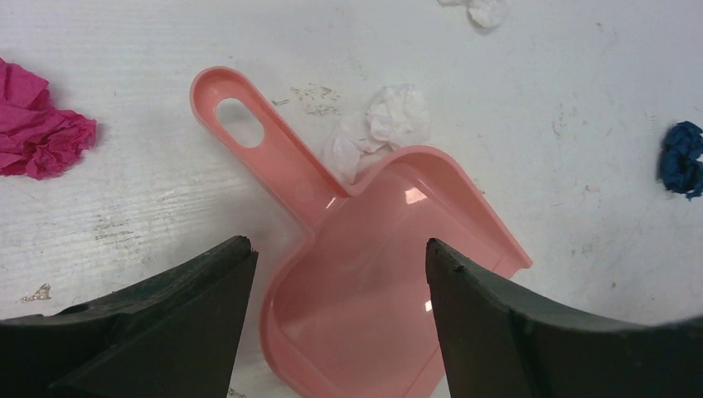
[INFO] the white paper wad at (385, 124) offset left or right: right 2.4 cm
[INFO] depth at the magenta wad at (38, 124): 14.9 cm
[INFO] gripper lateral delta to the magenta wad at (38, 124): left 12.6 cm
